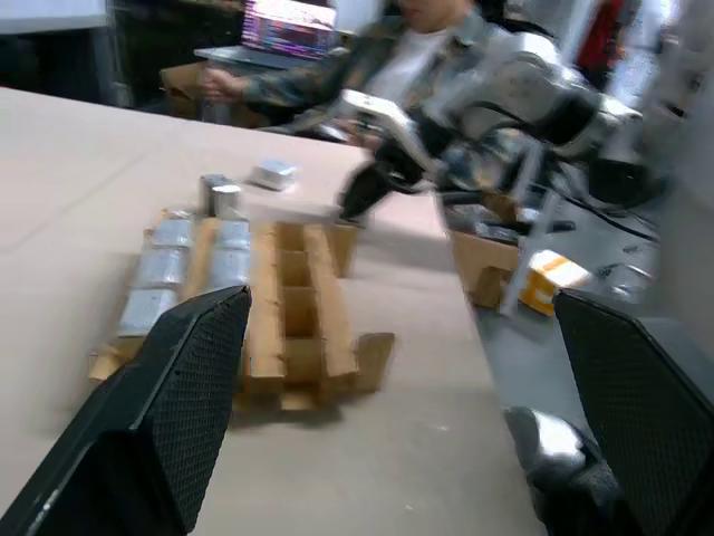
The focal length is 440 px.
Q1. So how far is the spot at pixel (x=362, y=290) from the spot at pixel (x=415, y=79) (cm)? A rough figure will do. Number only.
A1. 81

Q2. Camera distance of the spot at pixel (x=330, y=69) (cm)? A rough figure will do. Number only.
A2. 116

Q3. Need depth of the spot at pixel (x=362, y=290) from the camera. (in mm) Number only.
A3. 394

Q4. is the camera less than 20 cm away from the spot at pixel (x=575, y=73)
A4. no

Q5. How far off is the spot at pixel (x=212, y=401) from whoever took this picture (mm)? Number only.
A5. 80

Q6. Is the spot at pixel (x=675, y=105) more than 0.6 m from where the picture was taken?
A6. no

